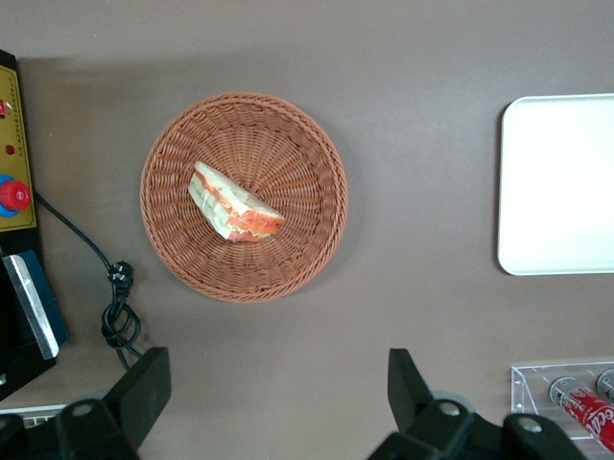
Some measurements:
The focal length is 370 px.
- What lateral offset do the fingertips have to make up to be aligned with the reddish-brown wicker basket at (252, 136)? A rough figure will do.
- left by 7 cm
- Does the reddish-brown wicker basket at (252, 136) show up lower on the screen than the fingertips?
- no
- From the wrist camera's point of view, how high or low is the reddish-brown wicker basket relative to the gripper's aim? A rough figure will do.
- up by 13 cm
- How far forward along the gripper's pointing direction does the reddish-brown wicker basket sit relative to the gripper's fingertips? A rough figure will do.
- about 41 cm
